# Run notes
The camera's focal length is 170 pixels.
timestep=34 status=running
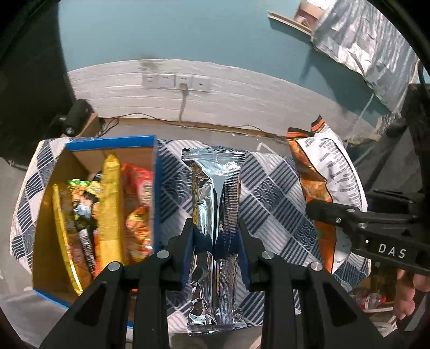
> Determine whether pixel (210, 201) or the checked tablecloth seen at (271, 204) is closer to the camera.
Pixel (210, 201) is closer to the camera.
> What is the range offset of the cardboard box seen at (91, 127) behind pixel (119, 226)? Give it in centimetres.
Something like 55.9 centimetres.
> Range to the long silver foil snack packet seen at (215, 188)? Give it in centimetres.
Looks like 10.9 centimetres.
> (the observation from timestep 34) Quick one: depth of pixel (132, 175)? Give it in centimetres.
I'd estimate 30.7 centimetres.
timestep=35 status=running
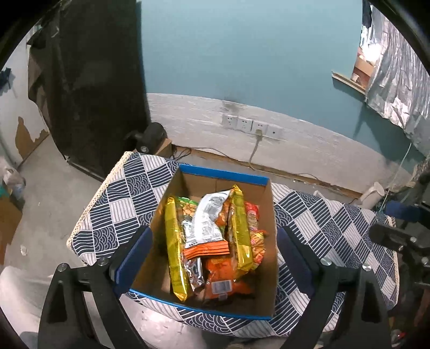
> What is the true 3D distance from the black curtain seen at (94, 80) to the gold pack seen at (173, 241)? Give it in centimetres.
Around 76.8 centimetres.
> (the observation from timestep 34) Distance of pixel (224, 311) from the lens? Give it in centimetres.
10.0 centimetres from the camera.
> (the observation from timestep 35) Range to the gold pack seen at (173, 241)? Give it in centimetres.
Approximately 29.5 centimetres.
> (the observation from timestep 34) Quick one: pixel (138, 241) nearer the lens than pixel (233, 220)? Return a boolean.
False
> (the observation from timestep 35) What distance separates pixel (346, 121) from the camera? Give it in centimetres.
Maybe 63.8 centimetres.
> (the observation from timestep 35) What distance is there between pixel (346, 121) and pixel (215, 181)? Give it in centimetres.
Straight line: 82.1 centimetres.
